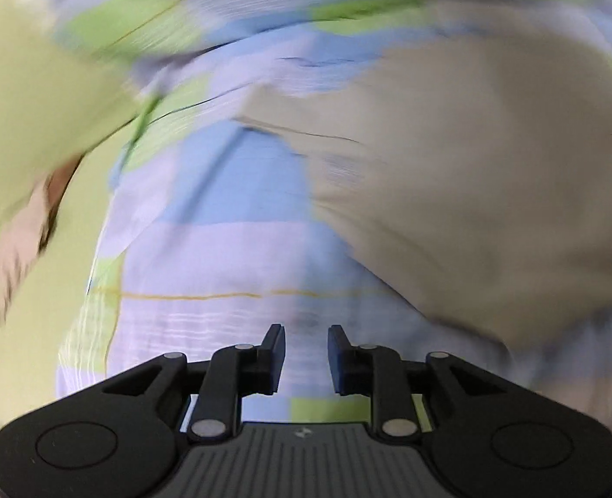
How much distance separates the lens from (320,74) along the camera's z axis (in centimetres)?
30.6

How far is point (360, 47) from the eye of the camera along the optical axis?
312 millimetres

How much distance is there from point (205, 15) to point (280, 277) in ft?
1.311

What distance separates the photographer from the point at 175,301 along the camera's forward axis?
23.5cm

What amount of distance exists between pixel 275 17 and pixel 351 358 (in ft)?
1.487

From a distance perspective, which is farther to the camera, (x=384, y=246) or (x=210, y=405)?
(x=384, y=246)

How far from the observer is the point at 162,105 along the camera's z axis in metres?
0.359

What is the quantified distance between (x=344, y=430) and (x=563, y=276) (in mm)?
202

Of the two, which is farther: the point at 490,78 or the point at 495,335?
the point at 490,78

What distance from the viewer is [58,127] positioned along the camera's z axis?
0.472 m

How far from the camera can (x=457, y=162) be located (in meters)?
0.223

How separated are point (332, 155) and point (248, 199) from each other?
7.8cm

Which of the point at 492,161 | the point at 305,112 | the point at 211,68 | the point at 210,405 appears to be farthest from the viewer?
the point at 211,68

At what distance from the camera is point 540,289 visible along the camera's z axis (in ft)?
0.559

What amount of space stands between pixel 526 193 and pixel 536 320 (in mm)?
97

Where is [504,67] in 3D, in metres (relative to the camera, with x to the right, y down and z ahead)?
(0.204, -0.189, 0.247)

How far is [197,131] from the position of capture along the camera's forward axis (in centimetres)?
31.5

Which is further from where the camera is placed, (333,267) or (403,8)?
(403,8)

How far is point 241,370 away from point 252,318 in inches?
4.78

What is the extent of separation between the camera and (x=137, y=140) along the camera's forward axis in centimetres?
34.8

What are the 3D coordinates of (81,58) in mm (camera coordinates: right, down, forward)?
(-373, -321, 368)

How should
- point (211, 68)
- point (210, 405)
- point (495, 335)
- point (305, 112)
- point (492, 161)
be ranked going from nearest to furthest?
point (210, 405), point (495, 335), point (492, 161), point (305, 112), point (211, 68)

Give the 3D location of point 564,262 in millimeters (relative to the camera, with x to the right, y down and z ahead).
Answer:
(182, 8, 172)
